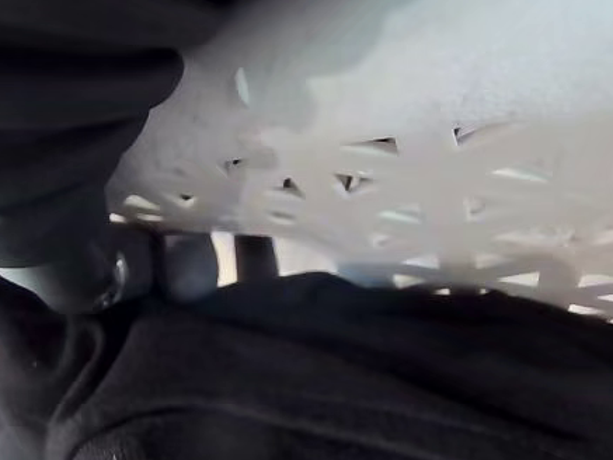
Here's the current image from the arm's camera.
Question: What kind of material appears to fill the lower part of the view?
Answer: Dark, fabric-like material

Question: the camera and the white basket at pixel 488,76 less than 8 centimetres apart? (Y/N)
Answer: Y

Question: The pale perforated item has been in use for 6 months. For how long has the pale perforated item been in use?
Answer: 6 months

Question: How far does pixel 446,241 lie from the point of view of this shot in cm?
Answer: approximately 9.5 centimetres

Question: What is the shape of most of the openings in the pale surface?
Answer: Roughly triangular

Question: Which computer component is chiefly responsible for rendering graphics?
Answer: The graphics processing unit (GPU)

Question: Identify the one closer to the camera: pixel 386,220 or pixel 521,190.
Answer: pixel 521,190

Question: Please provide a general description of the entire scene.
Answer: The photo is a blurry close-up of a pale, perforated surface, possibly the side of a basket, above dark, folded material that resembles fabric. Dark, rounded forms occupy the left side, and bright light shows through several gaps. The wider surroundings cannot be made out.

